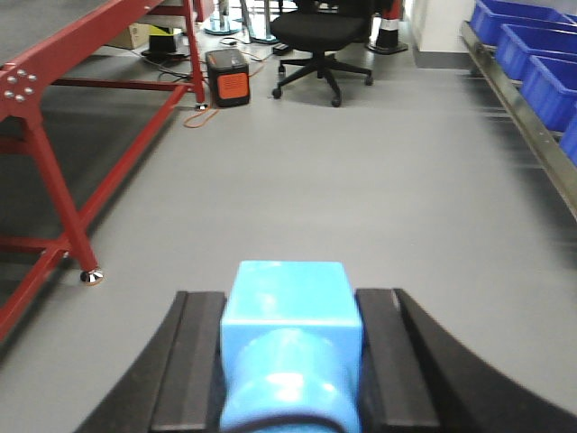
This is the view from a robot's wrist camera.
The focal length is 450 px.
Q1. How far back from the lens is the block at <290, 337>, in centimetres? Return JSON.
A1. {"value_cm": 9}

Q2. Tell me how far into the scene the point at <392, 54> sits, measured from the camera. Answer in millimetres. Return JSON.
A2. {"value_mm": 3172}

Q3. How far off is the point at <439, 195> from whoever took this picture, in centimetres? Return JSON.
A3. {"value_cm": 192}

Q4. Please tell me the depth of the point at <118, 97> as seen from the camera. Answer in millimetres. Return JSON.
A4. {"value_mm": 2735}

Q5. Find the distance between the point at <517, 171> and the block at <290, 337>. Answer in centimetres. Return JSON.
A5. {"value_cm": 223}

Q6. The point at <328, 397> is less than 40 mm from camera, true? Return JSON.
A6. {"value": false}

